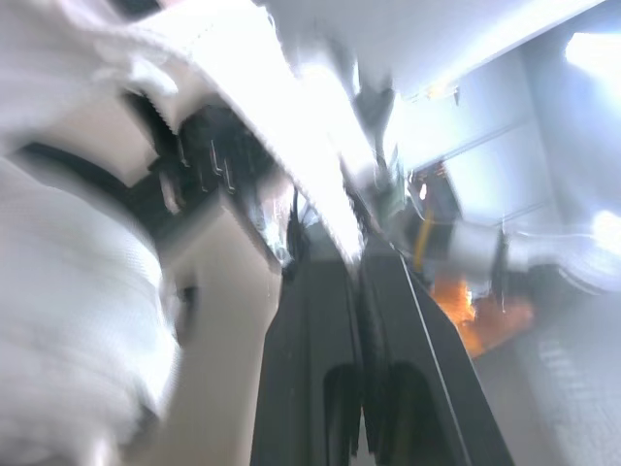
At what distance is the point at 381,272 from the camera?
6.9 cm

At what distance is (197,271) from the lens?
0.249 meters

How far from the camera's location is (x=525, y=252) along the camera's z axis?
1.157 ft

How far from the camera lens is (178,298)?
0.220 m

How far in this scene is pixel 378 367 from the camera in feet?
0.205

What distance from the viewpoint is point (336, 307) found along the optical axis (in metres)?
0.063

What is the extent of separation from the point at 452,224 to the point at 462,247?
0.088ft

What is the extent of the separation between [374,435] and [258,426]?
0.069ft

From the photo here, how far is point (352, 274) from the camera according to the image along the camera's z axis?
0.231 ft

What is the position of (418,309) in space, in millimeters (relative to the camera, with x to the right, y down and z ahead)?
(18, 13, 63)

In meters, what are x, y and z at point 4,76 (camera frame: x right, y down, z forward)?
(-0.101, -0.051, 0.124)

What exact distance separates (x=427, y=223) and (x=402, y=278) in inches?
12.98

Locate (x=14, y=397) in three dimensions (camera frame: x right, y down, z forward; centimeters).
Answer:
(-7.7, 4.3, 9.7)

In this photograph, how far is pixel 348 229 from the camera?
7.8 cm

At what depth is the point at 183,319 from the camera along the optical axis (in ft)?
0.719

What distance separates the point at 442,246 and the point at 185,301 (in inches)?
9.84

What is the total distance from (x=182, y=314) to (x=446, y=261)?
253mm
